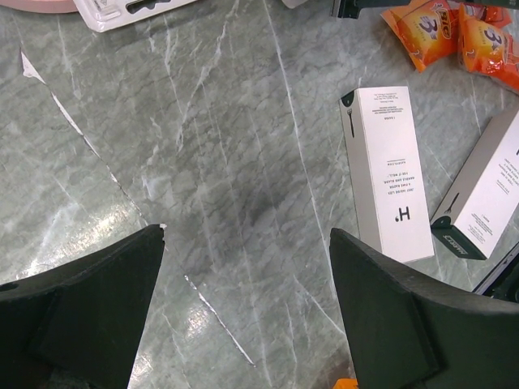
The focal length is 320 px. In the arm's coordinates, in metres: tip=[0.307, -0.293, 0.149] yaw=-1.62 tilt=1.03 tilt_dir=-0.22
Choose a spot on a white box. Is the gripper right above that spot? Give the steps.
White box: pixel (385, 170)
Going straight down, the gripper lands at: (209, 234)
Gap right in the picture ~ 0.153 m
Gap up in the picture ~ 0.061 m
Picture right, in the arm's axes = (cos(yaw), sin(yaw)) = (cos(-1.62), sin(-1.62)) = (-0.049, -0.999)
Picture up, in the arm's axes = (-sin(yaw), cos(yaw)) = (0.999, -0.049)
Move = gap right * picture right + gap up * picture up = 0.153 * (-0.049, -0.999) + 0.061 * (0.999, -0.049) = (0.053, -0.156) m
Goal = tip + move = (0.307, -0.293) + (0.053, -0.156) = (0.360, -0.449) m
Distance to move = sqrt(0.053**2 + (-0.156)**2) = 0.165 m
Lined up (within 0.02 m)? 0.165 >= 0.02, so no
